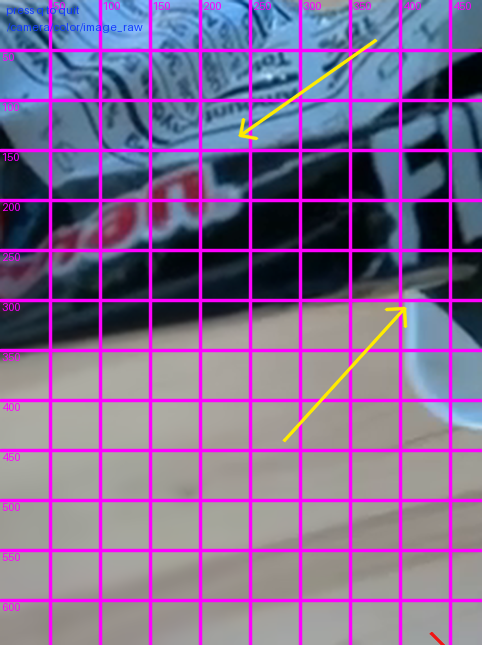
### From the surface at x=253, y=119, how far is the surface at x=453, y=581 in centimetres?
29.1 centimeters

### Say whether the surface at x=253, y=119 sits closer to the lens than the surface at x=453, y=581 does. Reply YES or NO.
YES

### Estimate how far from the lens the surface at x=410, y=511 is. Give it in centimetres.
31.6 centimeters

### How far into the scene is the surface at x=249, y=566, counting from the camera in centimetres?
32.4 centimeters

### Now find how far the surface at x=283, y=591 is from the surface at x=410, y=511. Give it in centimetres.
6.3 centimeters

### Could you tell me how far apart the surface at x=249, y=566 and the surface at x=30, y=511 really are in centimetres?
9.8 centimeters

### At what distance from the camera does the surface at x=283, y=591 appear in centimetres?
32.2 centimeters

